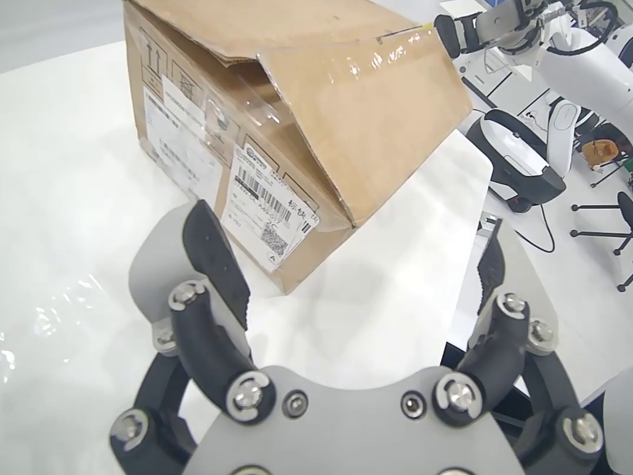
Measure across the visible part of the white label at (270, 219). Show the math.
Physical size ≈ 7.8 cm
Endpoints: (230, 178), (296, 247)
Apparent size = √((296 − 230)² + (247 − 178)²) = 95 px
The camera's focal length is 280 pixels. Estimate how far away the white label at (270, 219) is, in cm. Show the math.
Depth = focal length × physical size ÷ apparent size = 280 × 7.8 ÷ 95 = 23.0 cm
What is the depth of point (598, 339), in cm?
177.3
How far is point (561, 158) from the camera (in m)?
1.752
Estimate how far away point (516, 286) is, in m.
0.091
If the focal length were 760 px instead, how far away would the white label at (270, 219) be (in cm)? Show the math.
Depth = focal length × physical size ÷ apparent size = 760 × 7.8 ÷ 95 = 62.4 cm
